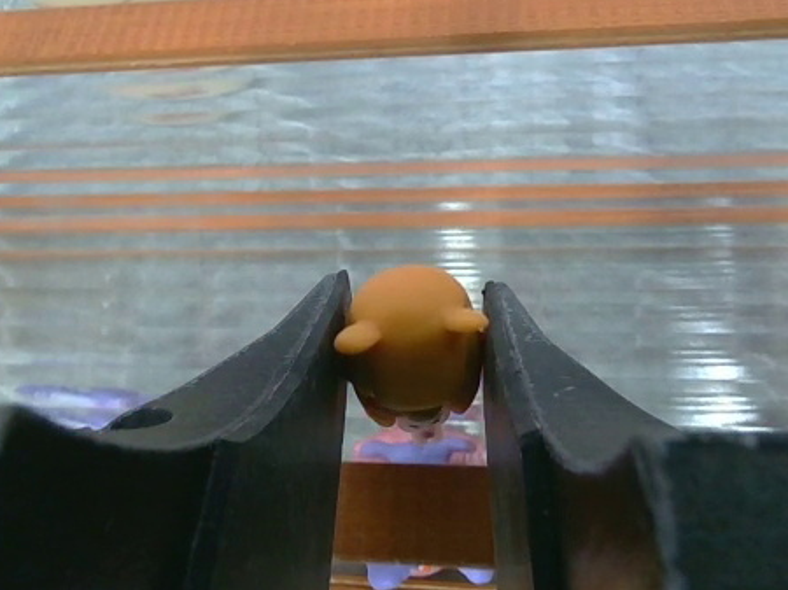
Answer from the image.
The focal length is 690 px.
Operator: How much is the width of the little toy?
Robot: About 0.027 m
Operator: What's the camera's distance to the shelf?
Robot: About 0.181 m
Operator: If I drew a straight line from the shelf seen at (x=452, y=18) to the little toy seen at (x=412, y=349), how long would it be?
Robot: About 0.098 m
